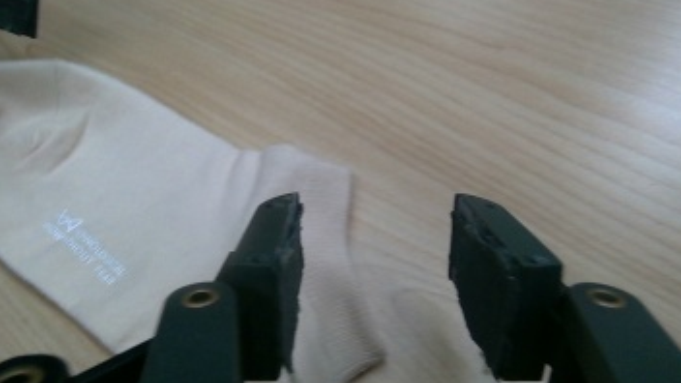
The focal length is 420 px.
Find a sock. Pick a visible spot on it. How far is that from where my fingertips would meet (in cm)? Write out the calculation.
Where the fingertips would meet: pixel (376, 229), depth ≈ 11.2 cm
Sock: pixel (107, 196), depth ≈ 16.1 cm
Forward = object depth − fingertip depth = 16.1 − 11.2 = 4.9 cm
Right of the fingertips ≈ -10.0 cm
Down from the fingertips ≈ -1.0 cm
Straight-line distance = √(forward² + right² + down²) = √(4.9² + (-10.0)² + (-1.0)²) = 11.2 cm
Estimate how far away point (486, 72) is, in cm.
18.6
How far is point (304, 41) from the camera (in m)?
0.208
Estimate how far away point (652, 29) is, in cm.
19.5
